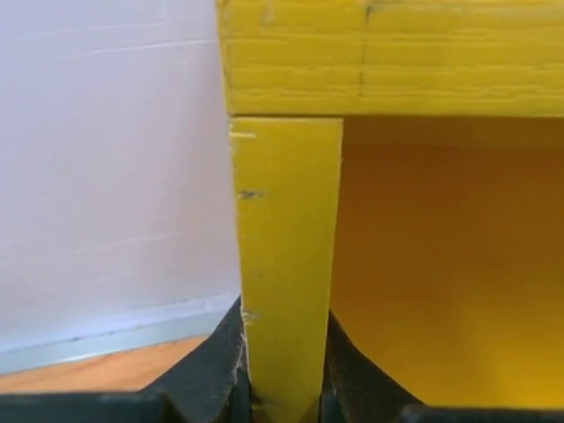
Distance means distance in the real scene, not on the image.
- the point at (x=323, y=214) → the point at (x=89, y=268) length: 383 mm
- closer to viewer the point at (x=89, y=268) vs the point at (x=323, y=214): the point at (x=323, y=214)
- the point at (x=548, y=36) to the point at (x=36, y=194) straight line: 368 mm
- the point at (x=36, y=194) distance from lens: 366 mm
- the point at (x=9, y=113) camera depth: 329 mm
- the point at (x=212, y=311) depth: 467 mm
